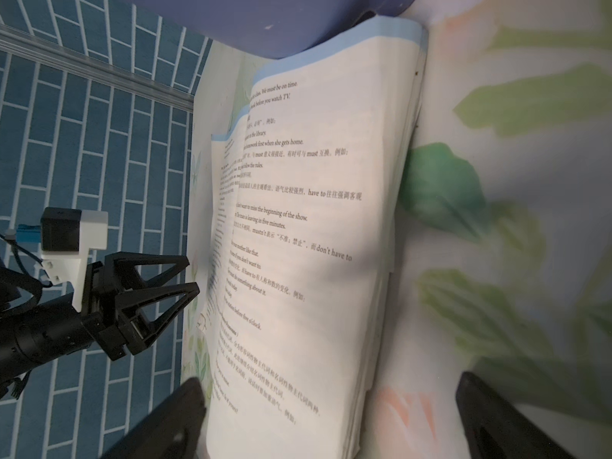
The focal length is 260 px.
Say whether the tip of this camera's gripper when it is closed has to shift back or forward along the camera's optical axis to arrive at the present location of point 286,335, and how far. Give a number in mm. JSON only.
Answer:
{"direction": "forward", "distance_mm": 50}

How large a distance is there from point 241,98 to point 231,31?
228 millimetres

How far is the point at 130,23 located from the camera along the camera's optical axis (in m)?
0.54

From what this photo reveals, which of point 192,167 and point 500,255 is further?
point 192,167

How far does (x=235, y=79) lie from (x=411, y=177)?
1.182ft

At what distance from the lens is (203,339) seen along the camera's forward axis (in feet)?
1.41

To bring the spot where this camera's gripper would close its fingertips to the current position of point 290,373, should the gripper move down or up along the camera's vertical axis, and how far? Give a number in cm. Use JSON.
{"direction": "down", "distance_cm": 2.0}

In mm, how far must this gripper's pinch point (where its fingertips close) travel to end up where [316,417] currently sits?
47

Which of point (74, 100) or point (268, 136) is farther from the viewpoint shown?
point (74, 100)

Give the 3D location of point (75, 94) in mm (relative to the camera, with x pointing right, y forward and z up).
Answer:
(-509, 616, 278)

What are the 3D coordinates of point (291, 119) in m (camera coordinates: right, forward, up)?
(-0.008, 0.158, 0.061)

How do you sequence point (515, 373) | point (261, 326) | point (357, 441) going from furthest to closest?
point (261, 326)
point (357, 441)
point (515, 373)

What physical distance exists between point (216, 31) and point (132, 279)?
281 mm

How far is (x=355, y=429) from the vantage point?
11.8 cm

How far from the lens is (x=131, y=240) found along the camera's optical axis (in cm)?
62.9

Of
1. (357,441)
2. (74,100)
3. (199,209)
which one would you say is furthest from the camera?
(74,100)

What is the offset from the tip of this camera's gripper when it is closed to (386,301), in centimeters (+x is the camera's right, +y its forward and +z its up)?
(3.3, 3.0, 2.0)

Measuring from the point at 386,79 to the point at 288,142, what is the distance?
0.213 feet

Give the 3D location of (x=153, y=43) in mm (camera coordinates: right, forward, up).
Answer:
(-320, 581, 369)

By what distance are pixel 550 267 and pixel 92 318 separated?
1.177ft

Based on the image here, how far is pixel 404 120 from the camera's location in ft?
0.38

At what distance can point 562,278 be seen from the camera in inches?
2.82

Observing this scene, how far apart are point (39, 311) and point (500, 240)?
0.39 meters

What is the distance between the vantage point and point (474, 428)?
78 mm

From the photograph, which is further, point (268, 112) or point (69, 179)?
point (69, 179)

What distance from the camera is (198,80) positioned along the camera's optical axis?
68.1cm

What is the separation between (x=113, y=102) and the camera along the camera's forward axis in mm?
653
